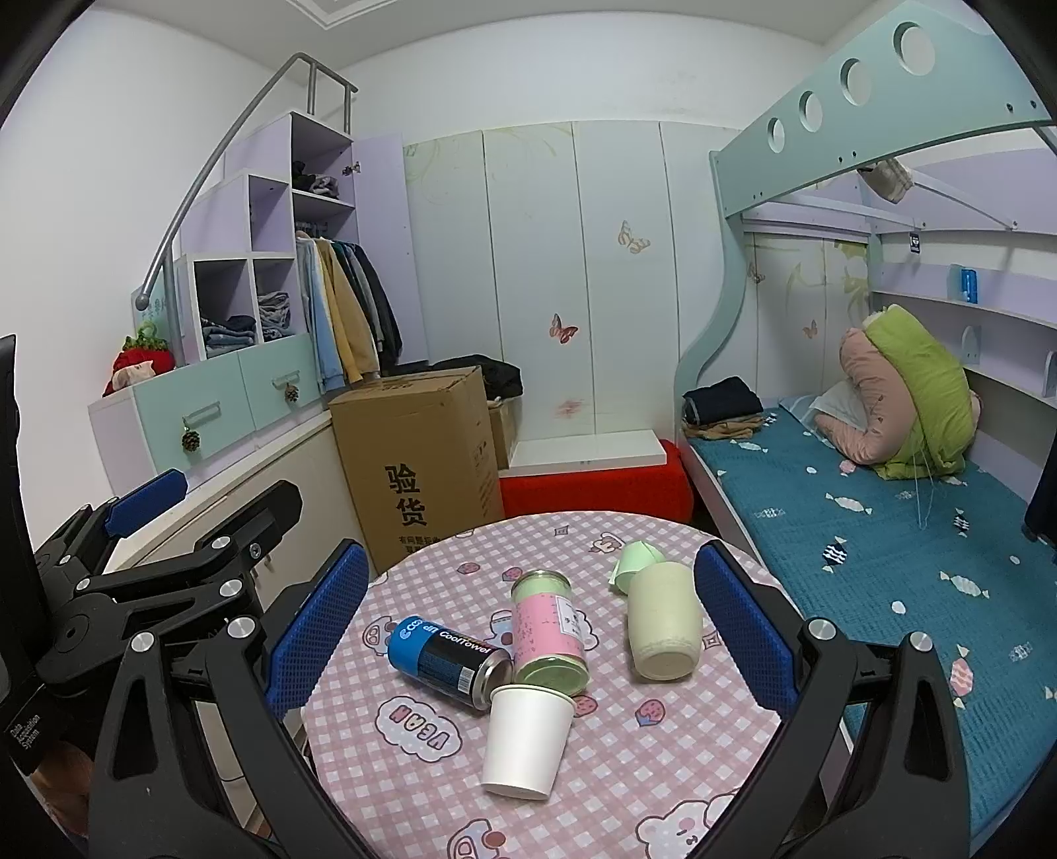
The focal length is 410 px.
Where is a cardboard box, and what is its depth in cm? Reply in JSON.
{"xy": [504, 413], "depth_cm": 167.1}
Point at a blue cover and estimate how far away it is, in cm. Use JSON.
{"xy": [860, 529], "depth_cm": 81.7}
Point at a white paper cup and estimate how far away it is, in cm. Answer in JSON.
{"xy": [530, 720], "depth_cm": 25.3}
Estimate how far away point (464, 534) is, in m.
0.639
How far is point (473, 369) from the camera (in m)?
1.388
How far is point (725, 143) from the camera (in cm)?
138.1
